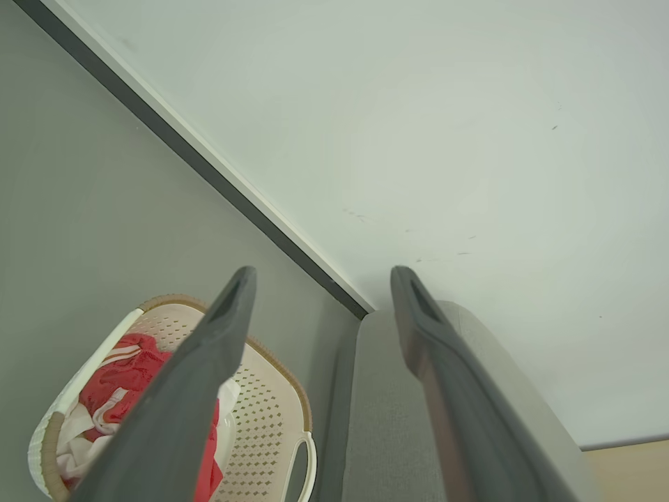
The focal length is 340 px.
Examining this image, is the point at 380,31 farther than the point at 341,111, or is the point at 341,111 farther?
the point at 341,111

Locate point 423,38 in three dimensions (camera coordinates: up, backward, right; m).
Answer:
(0.314, -0.508, 0.132)

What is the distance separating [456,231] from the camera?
72.7cm

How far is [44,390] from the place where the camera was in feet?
1.214

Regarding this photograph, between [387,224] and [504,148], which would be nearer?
[504,148]

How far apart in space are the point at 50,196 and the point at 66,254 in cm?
9.2

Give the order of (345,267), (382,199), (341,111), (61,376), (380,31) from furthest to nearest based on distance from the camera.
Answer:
(345,267) > (382,199) > (341,111) > (380,31) > (61,376)

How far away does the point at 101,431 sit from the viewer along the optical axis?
1.143 feet

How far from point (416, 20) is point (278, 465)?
0.664m

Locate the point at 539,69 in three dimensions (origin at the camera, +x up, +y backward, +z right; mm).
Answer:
(274, -516, 309)

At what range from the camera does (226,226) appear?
71.2cm

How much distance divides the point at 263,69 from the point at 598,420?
1552 millimetres

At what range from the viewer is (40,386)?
14.46 inches

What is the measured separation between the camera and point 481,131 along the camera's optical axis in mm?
588

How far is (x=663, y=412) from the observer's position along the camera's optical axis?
1105mm

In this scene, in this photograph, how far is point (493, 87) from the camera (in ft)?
1.773

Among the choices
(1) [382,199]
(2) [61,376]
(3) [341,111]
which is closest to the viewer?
(2) [61,376]

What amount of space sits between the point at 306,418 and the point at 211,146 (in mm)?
527

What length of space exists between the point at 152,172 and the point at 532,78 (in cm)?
65.9

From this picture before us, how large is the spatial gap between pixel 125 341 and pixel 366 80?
527mm

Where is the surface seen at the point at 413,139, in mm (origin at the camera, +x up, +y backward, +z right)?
(198, -611, 141)

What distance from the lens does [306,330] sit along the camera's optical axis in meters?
0.777

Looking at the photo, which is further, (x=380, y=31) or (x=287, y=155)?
(x=287, y=155)
